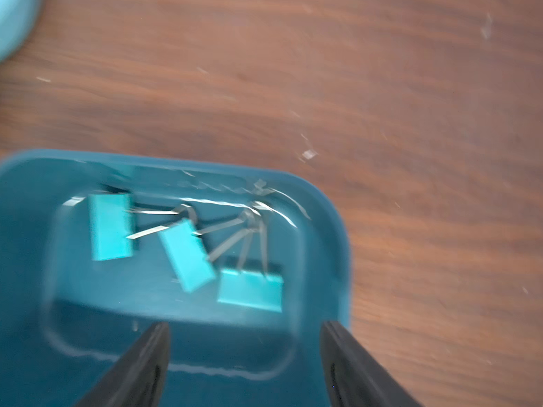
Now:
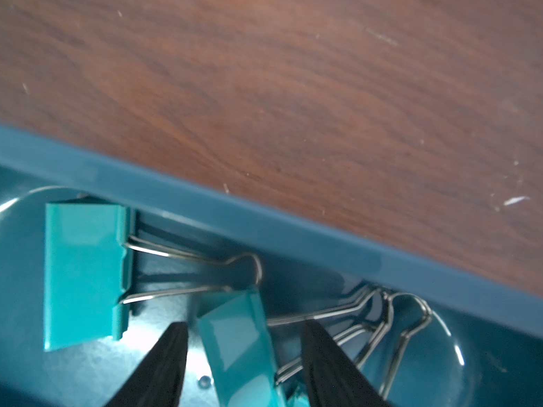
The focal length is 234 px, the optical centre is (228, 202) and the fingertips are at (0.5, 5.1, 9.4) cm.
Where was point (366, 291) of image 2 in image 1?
[246, 211]
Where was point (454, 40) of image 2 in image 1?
[261, 92]
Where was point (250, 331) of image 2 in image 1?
[188, 238]
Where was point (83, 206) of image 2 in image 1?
[106, 197]
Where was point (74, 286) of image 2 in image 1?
[108, 229]
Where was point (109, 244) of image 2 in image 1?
[120, 212]
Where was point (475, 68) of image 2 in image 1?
[274, 101]
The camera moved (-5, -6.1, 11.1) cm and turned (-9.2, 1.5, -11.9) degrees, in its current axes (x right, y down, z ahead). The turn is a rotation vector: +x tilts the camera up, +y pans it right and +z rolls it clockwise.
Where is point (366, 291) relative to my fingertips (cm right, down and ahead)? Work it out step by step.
Match in image 1: (246, 211)
Lens distortion: small
Without the rotation = (246, 211) rotated by (9.2, -1.5, 11.9) degrees = (242, 176)
Parallax in x = 242 - 366 = -124 px
Pixels from centre = 242 - 228 = 14 px
Depth = (focal length * move right - pixels from centre * move ahead) / parallax = (234 * (-5) - 14 * 11.1) / (-124) = (-1170 - 155.4) / (-124) = -1325.4 / (-124) = 10.7 cm
Right of the camera ~ 6.3 cm
Down from the camera ~ 3.8 cm
From the fingertips = (right, down, depth) - fingertips = (6.3, 3.8, 10.7) - (0.5, 5.1, 9.4) = (5.8, -1.3, 1.3) cm
Between the fingers? no
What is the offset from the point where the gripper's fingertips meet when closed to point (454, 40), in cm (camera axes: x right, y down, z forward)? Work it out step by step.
Match in image 1: (261, 92)
Lens distortion: small
Without the rotation = (261, 92) rotated by (9.2, -1.5, 11.9) degrees = (286, 53)
Parallax in x = 286 - 454 = -168 px
Pixels from centre = 286 - 228 = 58 px
Depth = (focal length * move right - pixels from centre * move ahead) / parallax = (234 * (-5) - 58 * 11.1) / (-168) = (-1170 - 643.8) / (-168) = -1813.8 / (-168) = 10.8 cm
Right of the camera ~ 10.4 cm
Down from the camera ~ -7.0 cm
From the fingertips = (right, down, depth) - fingertips = (10.4, -7.0, 10.8) - (0.5, 5.1, 9.4) = (9.9, -12.1, 1.4) cm
Between the fingers? no
